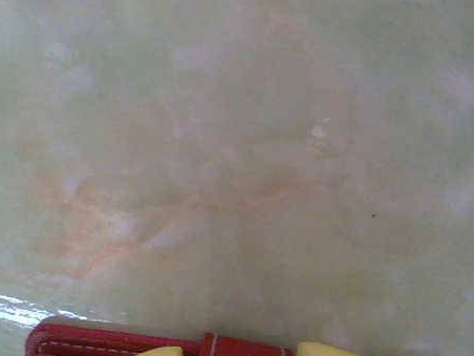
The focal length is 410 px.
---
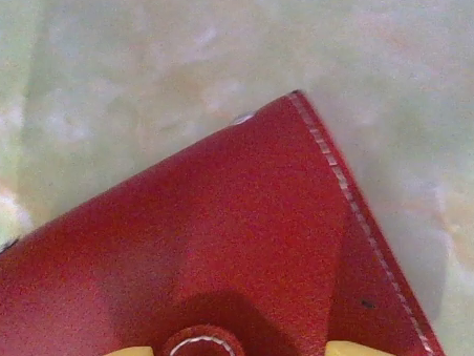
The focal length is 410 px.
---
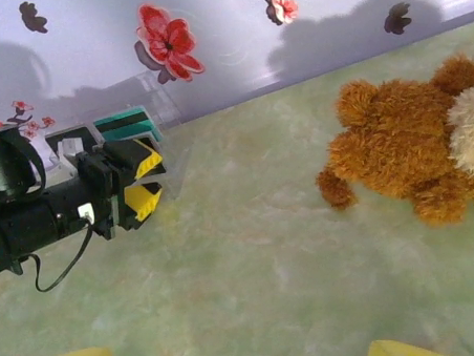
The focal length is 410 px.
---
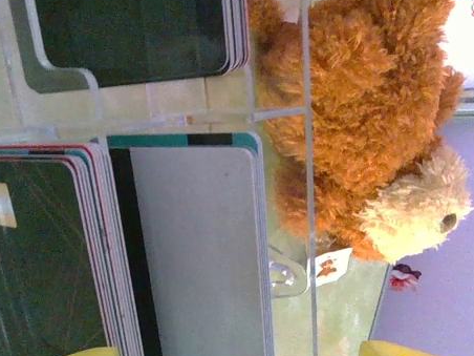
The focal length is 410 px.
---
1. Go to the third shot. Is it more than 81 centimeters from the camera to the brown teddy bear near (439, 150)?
Nope
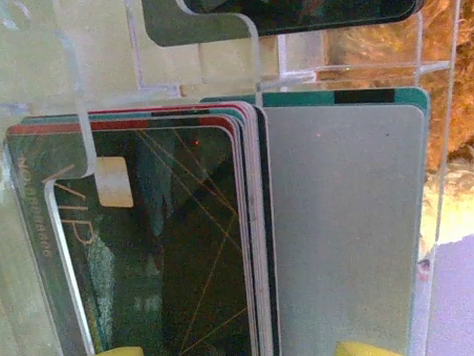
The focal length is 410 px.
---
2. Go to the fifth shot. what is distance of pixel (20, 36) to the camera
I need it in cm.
11.5 centimeters
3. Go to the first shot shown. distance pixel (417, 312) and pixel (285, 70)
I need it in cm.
6.5 centimeters
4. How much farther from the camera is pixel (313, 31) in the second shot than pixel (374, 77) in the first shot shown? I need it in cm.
3.5 centimeters
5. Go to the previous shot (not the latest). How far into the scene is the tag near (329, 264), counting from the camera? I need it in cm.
27.4 centimeters
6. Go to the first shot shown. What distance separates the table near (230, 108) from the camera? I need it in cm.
8.9 centimeters
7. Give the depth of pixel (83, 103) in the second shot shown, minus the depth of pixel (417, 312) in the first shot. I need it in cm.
3.7 centimeters
